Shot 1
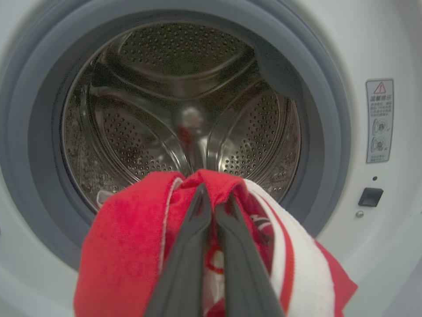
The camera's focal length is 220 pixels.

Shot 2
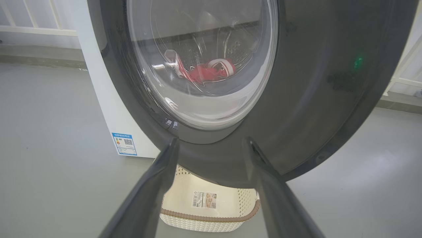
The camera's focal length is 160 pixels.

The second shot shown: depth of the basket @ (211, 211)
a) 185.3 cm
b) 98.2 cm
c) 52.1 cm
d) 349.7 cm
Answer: c) 52.1 cm
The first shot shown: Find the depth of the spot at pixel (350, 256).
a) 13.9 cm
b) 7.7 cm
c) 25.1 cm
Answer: c) 25.1 cm
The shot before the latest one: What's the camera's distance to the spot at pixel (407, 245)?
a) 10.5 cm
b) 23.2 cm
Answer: b) 23.2 cm
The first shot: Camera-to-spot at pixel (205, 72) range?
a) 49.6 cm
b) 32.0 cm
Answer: a) 49.6 cm
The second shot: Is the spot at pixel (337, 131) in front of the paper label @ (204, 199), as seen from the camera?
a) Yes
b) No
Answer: a) Yes
